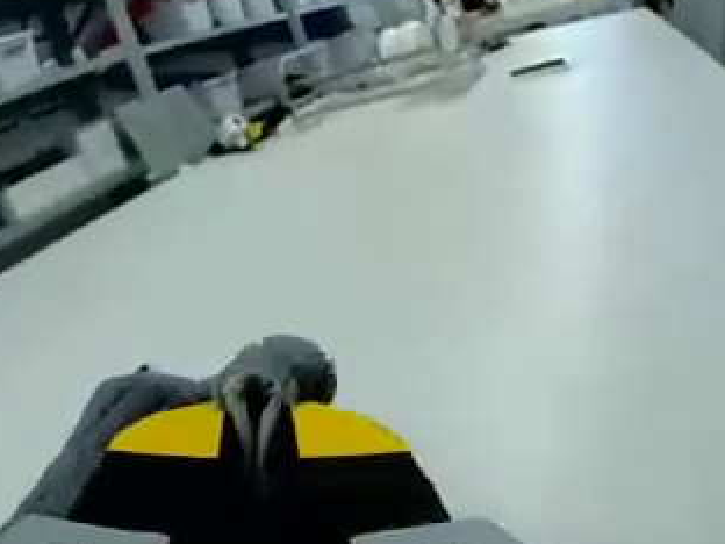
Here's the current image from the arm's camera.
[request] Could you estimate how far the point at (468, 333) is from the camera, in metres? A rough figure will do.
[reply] 0.29 metres.
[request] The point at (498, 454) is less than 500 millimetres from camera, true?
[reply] Yes.
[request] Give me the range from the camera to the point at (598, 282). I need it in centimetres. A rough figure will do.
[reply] 28 centimetres.
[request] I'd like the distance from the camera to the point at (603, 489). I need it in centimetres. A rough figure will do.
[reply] 17 centimetres.
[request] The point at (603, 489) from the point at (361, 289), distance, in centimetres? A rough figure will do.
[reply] 24 centimetres.
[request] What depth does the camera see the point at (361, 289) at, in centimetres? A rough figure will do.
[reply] 38 centimetres.
